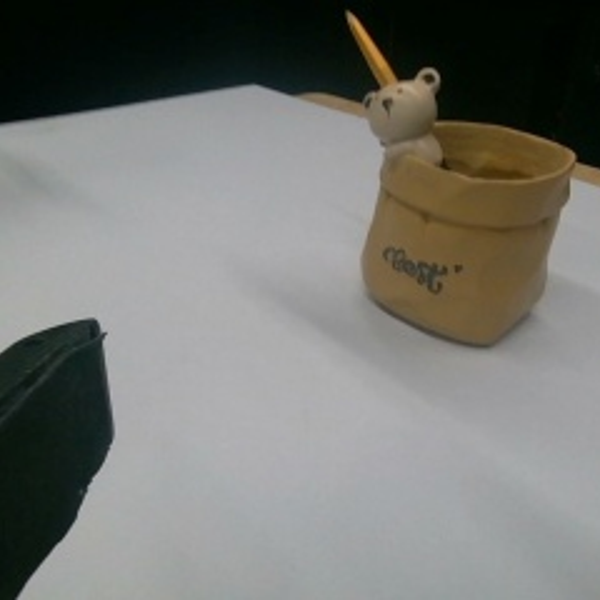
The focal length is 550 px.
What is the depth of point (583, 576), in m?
0.153
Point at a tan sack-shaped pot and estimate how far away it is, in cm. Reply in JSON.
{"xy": [463, 228], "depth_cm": 21.0}
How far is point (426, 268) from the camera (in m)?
0.228
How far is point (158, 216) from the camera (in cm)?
35.6
